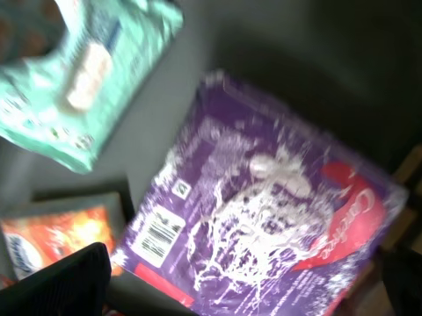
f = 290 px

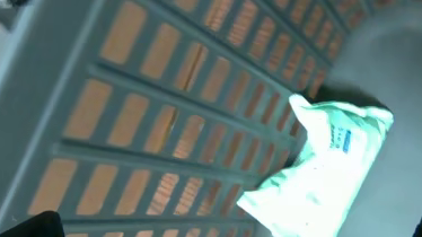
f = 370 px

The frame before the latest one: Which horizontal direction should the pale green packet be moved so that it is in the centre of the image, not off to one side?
right

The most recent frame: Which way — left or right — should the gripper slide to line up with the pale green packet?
right

